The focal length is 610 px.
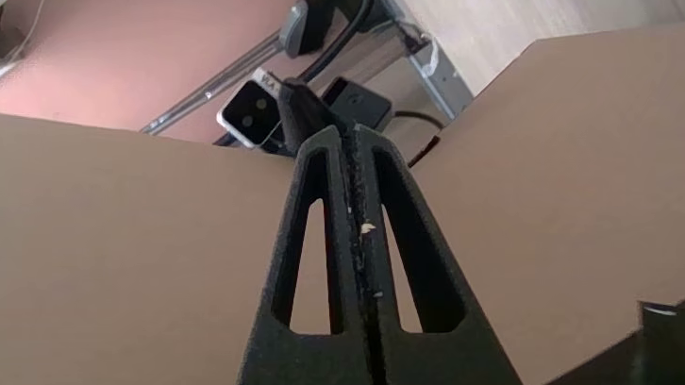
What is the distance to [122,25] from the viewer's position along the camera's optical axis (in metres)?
1.387

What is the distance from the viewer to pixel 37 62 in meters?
1.392

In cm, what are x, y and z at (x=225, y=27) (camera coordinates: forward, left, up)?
(141.1, 28.2, 39.2)

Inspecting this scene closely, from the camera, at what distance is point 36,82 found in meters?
1.404

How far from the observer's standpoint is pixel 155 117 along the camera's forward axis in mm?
1450

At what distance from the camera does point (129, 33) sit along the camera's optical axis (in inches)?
54.87

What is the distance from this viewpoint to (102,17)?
4.522 ft

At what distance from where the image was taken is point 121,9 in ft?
4.519

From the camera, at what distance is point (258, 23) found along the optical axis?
4.648ft

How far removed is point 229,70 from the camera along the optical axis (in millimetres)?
1426
